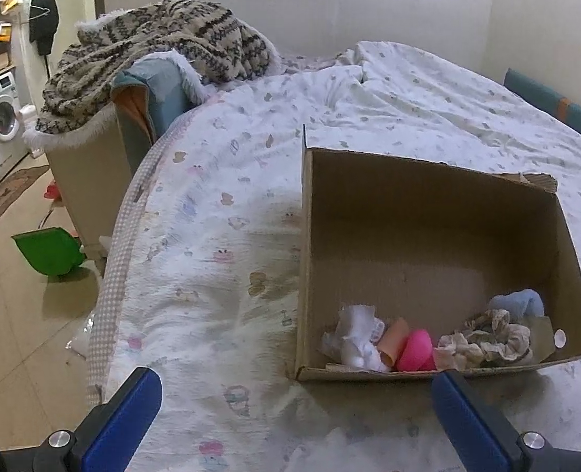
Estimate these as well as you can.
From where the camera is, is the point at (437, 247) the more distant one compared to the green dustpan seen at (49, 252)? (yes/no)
no
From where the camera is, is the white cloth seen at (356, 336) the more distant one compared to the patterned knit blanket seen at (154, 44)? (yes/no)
no
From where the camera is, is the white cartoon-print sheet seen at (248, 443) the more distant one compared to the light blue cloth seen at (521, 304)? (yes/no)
no
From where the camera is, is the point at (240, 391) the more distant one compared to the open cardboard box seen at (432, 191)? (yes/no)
no
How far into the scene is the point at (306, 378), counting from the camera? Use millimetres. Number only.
237
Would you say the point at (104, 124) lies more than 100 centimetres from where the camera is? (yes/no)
no
